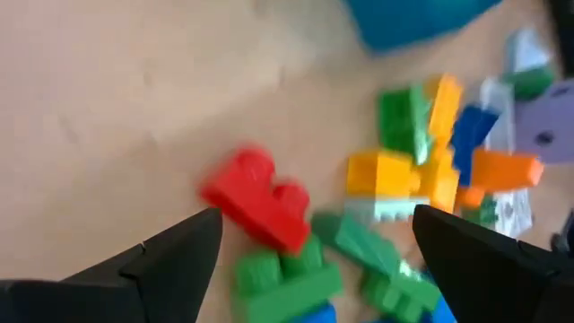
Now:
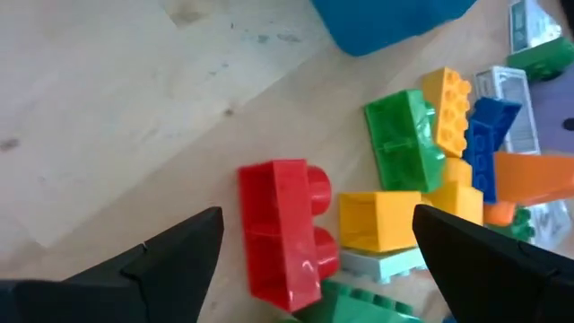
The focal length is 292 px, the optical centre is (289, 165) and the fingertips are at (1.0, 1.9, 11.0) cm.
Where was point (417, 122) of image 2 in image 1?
[415, 110]
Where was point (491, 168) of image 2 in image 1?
[469, 159]
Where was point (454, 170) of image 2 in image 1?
[438, 155]
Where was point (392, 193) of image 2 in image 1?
[389, 159]
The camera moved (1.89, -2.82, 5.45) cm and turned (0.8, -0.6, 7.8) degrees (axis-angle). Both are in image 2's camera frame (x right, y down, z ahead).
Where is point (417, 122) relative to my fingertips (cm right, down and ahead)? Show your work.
In image 1: (415, 110)
Lens distortion: small
Corrected for the turn = (415, 110) rotated by (-0.8, 0.6, -7.8) degrees = (410, 97)
Parallax in y = 97 - 122 = -25 px
Pixels from centre = 97 - 165 = -68 px
Depth = (focal length · move down - pixels from centre · move ahead) / parallax = (292 · (-2.82) - (-68) · 5.45) / (-25) = (-823.44 - (-370.6)) / (-25) = -452.84 / (-25) = 18.1 cm
Right of the camera = (x - centre x) · depth / focal length = (417 - 289) · 18.1 / 292 = 7.9 cm
Down from the camera = (y - centre y) · depth / focal length = (122 - 165) · 18.1 / 292 = -2.7 cm
Offset = (right, down, depth) - fingertips = (7.9, -2.7, 18.1) - (1.0, 1.9, 11.0) = (6.9, -4.6, 7.1) cm
Would closing now pinch that exact spot? no
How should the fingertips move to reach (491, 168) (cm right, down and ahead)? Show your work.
In image 1: (469, 159)
Lens distortion: small
Corrected for the turn = (469, 159) rotated by (-0.8, 0.6, -7.8) degrees = (471, 138)
Parallax in y = 138 - 168 = -30 px
Pixels from centre = 138 - 165 = -27 px
Depth = (focal length · move down - pixels from centre · move ahead) / parallax = (292 · (-2.82) - (-27) · 5.45) / (-30) = (-823.44 - (-147.15)) / (-30) = -676.29 / (-30) = 22.5 cm
Right of the camera ≈ 15.8 cm
Down from the camera ≈ 0.2 cm
Offset = (right, down, depth) - fingertips = (15.8, 0.2, 22.5) - (1.0, 1.9, 11.0) = (14.8, -1.7, 11.5) cm
Would closing now pinch that exact spot? no
